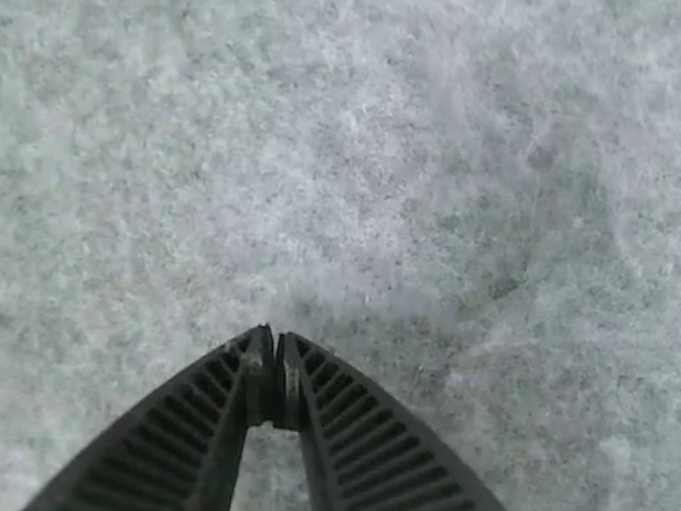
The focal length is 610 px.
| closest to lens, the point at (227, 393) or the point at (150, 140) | the point at (227, 393) |
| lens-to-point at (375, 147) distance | 15.6 cm |
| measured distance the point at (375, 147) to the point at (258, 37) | 4.1 cm |
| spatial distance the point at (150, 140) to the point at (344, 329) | 6.5 cm |
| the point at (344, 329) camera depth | 14.6 cm |
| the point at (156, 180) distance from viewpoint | 14.4 cm |
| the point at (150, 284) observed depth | 13.9 cm |
